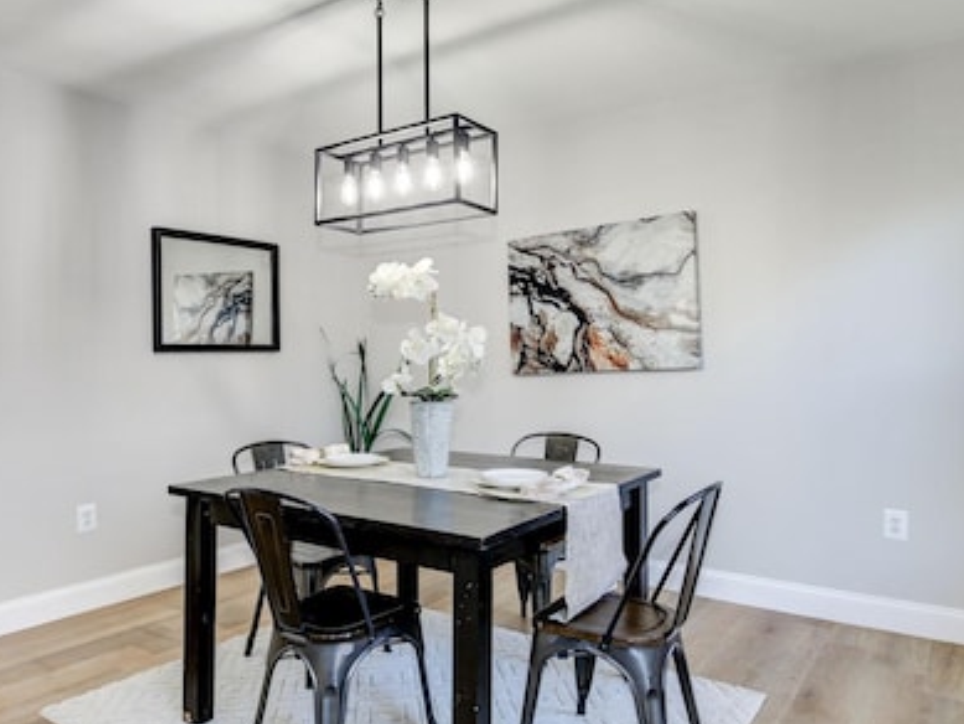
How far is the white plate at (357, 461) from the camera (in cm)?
280.9
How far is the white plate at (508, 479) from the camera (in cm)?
238.2
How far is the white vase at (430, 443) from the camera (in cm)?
255.5
